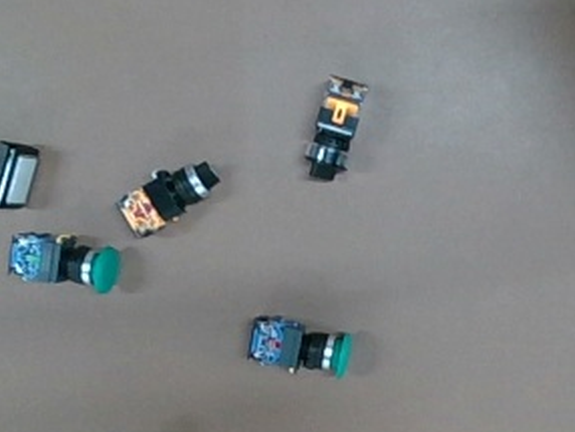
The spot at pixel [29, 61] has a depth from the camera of 0.65 metres.
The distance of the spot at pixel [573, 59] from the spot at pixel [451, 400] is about 0.29 metres.
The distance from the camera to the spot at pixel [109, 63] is 0.64 metres.
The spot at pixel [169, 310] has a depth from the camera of 0.65 metres.
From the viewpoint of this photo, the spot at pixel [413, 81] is 0.62 metres away.
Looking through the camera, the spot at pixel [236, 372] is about 0.65 metres away.
